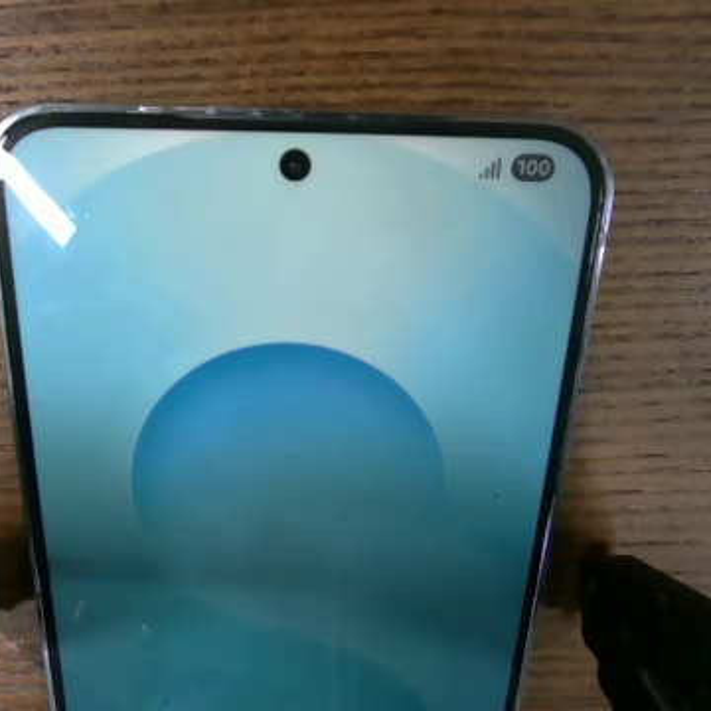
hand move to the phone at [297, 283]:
Right 0 millimeters, then up 46 millimeters, then forward 3 millimeters
